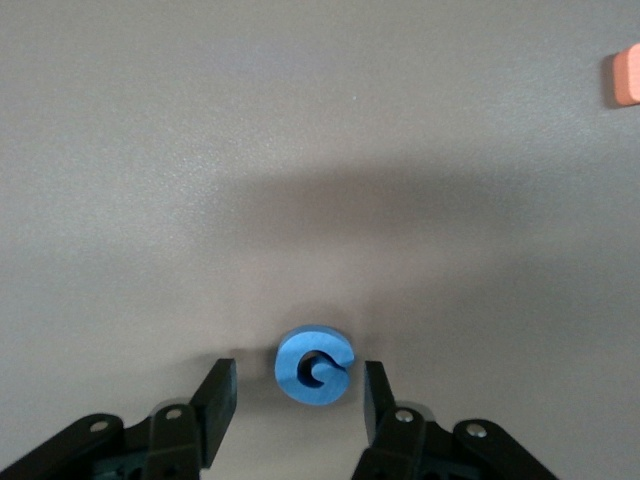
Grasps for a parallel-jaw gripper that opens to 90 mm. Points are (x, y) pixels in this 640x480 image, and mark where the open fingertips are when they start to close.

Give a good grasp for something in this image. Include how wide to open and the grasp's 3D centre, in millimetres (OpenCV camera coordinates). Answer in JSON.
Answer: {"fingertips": [[305, 426], [323, 292]], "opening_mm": 60, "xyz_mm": [-4, 49, 162]}

